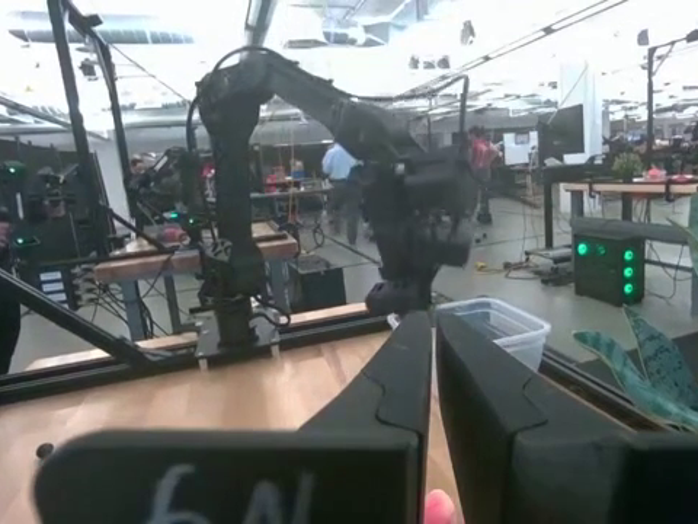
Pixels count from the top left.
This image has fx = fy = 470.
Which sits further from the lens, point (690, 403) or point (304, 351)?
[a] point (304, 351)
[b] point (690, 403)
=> [a]
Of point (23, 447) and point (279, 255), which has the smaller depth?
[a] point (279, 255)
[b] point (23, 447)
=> [b]
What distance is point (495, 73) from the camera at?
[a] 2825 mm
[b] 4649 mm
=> [b]
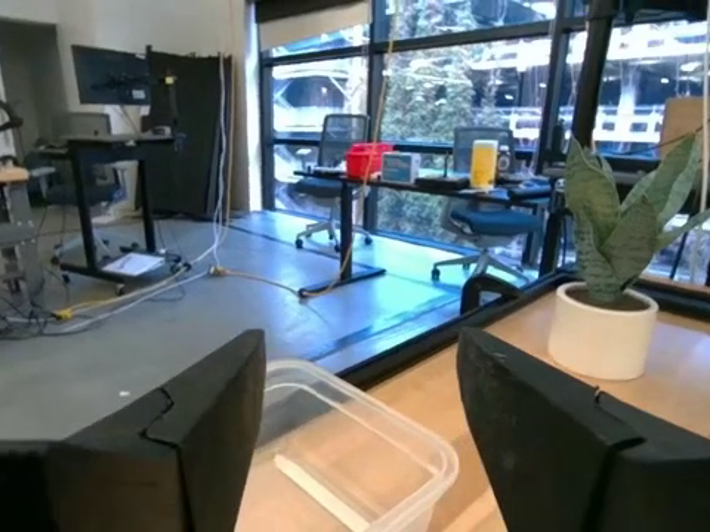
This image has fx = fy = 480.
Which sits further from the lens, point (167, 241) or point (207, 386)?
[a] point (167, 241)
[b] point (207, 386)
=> [a]
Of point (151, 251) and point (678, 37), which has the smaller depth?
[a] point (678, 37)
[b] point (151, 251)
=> [a]
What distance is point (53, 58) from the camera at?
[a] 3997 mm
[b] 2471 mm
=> [a]
